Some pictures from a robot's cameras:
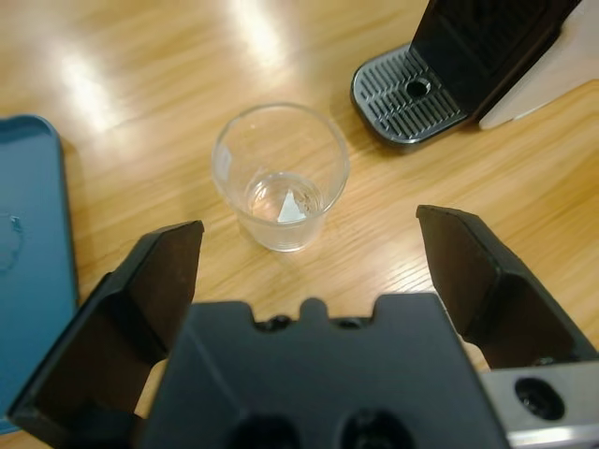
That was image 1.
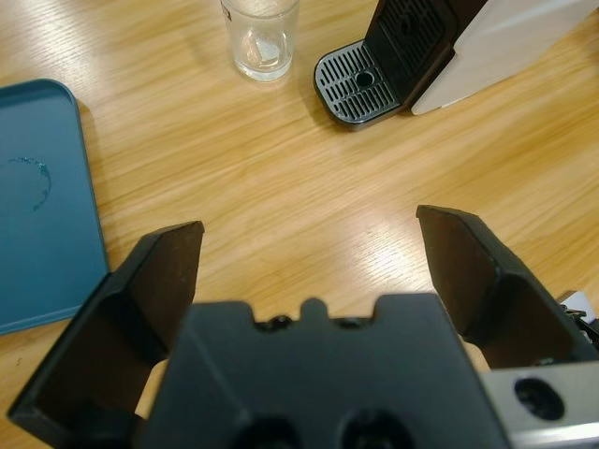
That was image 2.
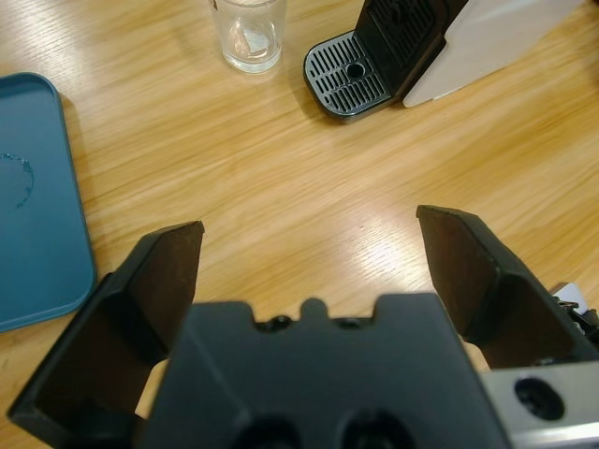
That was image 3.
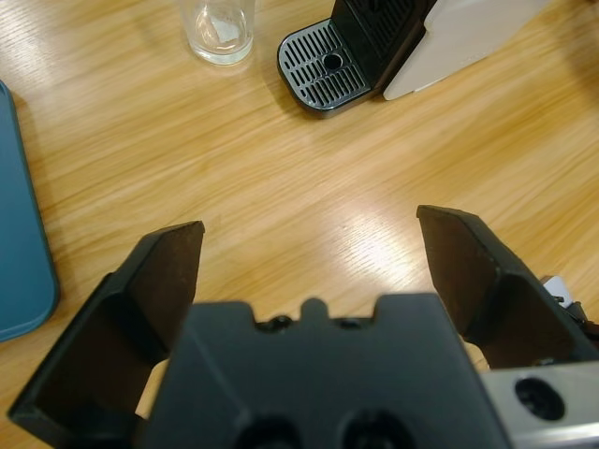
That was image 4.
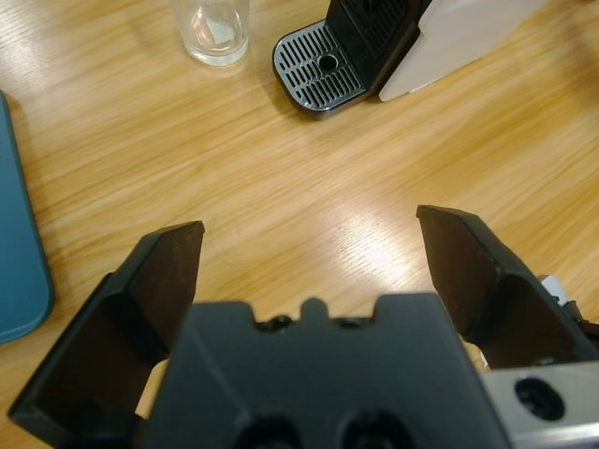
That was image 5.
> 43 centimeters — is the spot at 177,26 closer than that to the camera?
yes
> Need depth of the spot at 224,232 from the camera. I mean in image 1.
around 22.1 centimeters
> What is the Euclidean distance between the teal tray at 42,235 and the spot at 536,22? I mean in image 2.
around 48.1 centimeters
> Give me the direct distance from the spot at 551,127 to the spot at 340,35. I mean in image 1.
around 22.0 centimeters
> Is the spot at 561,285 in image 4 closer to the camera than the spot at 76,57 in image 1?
no
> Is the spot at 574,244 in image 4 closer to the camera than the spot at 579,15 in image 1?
no
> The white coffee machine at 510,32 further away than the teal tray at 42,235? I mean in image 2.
no
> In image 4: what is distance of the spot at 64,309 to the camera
around 23.8 centimeters
